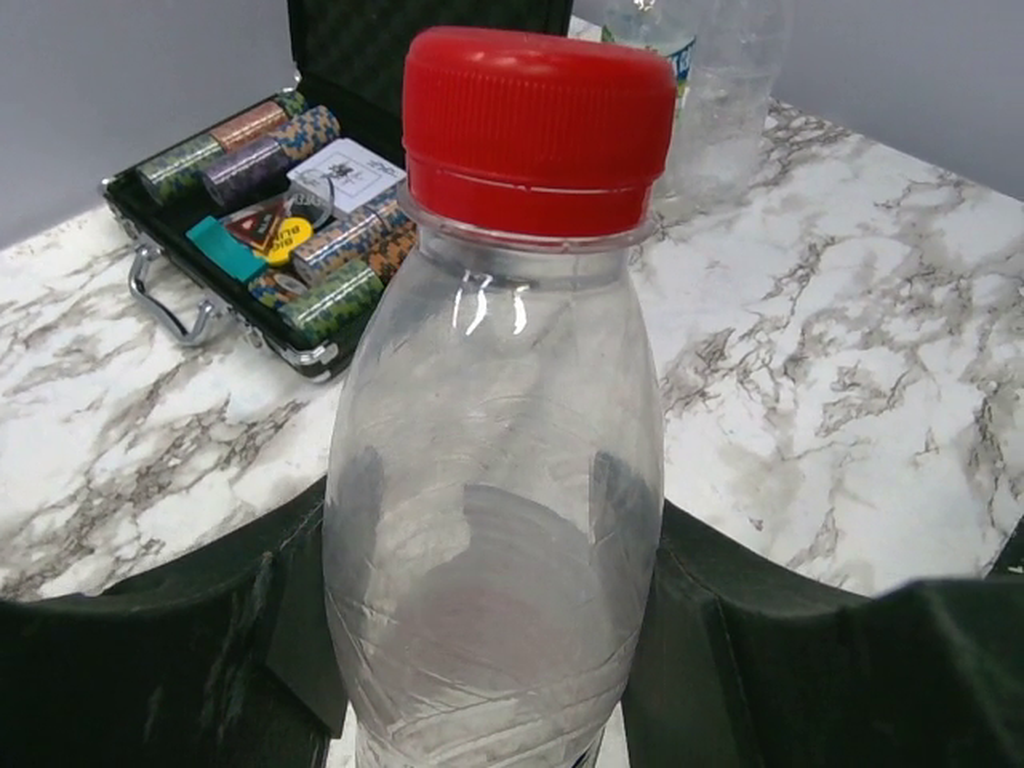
**Suppose the picture is drawn on a screen starting at its bottom row. Which shows up first, the bottle at pixel (492, 519) or the red cap at pixel (538, 135)?**
The bottle.

**Sliding a ruler held flat across the picture from its top edge downward, which of the bottle at pixel (492, 519) or the red cap at pixel (538, 135) does the ruler reach first?**
The red cap.

